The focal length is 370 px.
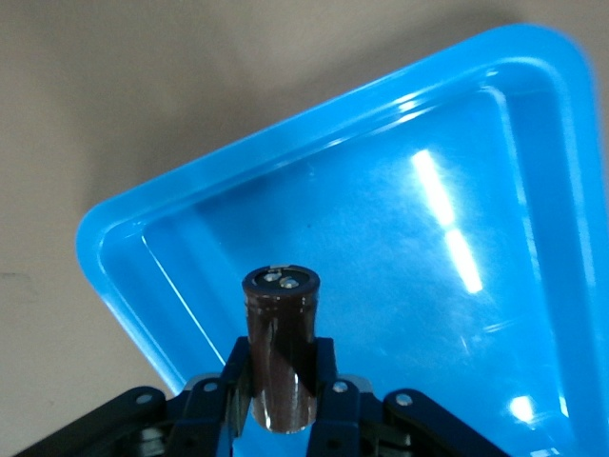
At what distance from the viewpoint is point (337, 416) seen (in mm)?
99

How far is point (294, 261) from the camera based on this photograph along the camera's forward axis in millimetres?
223

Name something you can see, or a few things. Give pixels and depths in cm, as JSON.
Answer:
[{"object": "electrolytic capacitor", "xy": [281, 347], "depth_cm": 13.1}]

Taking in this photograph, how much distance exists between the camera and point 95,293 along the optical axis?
9.73 inches

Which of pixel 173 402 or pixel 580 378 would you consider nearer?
pixel 173 402

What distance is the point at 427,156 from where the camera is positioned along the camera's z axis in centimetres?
19.3

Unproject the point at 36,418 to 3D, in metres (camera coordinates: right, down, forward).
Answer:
(-0.225, 0.154, 0.304)

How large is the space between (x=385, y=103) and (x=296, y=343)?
105mm

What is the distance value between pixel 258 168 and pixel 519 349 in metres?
0.207

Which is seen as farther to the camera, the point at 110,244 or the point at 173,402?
the point at 110,244

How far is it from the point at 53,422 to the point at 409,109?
14.26 inches

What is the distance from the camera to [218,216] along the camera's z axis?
214 millimetres

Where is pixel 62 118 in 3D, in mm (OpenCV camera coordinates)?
(-134, -62, 200)

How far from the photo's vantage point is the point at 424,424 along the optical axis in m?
0.098

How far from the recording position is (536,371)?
24.9cm

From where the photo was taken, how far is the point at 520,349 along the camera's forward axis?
0.795 ft

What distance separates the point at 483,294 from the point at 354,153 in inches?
4.74

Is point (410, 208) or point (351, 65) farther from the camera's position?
point (410, 208)
